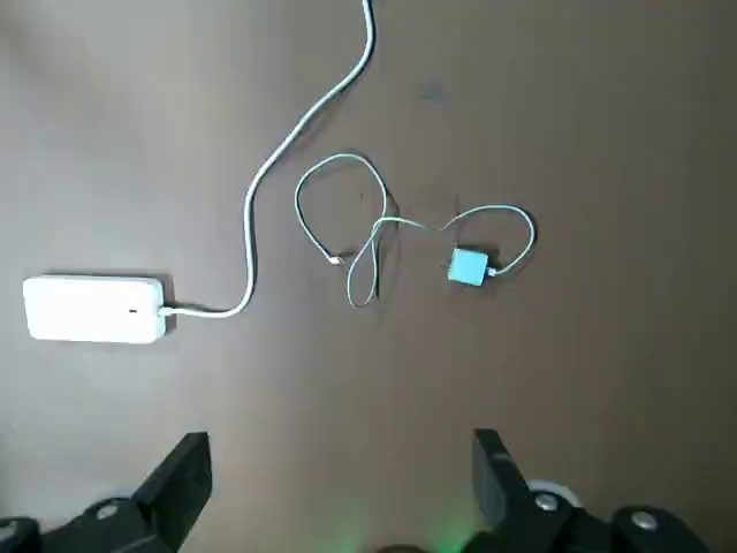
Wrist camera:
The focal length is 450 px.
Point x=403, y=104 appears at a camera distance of 56.5 centimeters.
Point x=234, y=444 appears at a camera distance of 67.1 centimeters.
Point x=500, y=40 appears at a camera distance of 54.6 centimeters.
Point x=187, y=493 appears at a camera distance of 12.0 centimeters.
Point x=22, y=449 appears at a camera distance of 68.4 centimeters.
